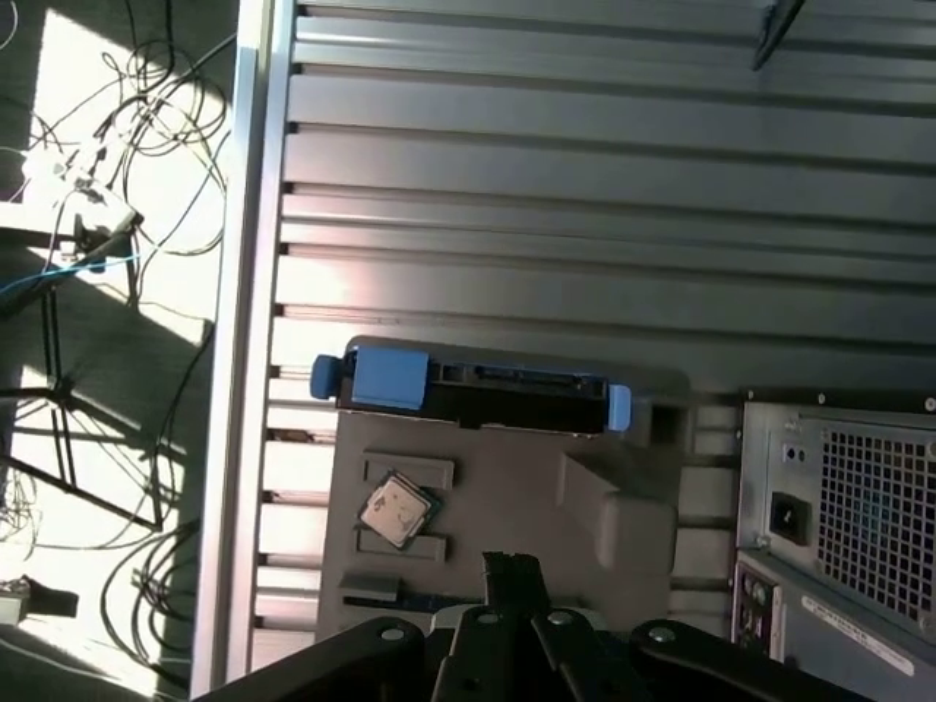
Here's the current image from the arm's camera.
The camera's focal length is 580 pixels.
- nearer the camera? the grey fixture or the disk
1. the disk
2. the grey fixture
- 1
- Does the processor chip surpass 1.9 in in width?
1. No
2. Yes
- 1
